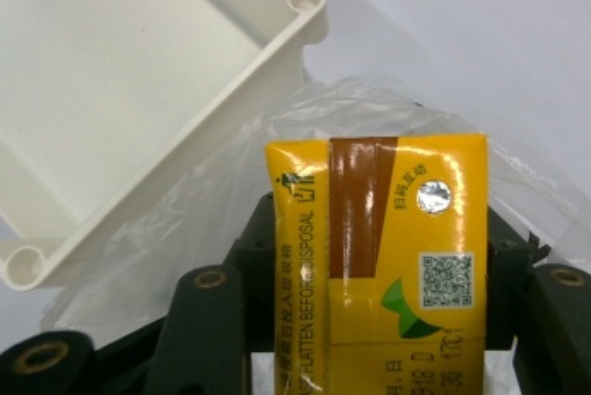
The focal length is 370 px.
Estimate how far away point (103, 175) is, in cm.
24.7
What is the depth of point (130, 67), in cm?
25.9
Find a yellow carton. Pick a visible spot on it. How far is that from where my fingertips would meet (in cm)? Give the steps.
Where the fingertips would meet: at (375, 226), depth ≈ 11.2 cm
Yellow carton: at (380, 199), depth ≈ 7.3 cm
Forward = object depth − fingertip depth = 7.3 − 11.2 = -3.9 cm
Right of the fingertips ≈ -0.2 cm
Down from the fingertips ≈ -0.8 cm
Total distance = √(forward² + right² + down²) = √((-3.9)² + (-0.2)² + (-0.8)²) = 4.0 cm
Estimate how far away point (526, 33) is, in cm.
24.8
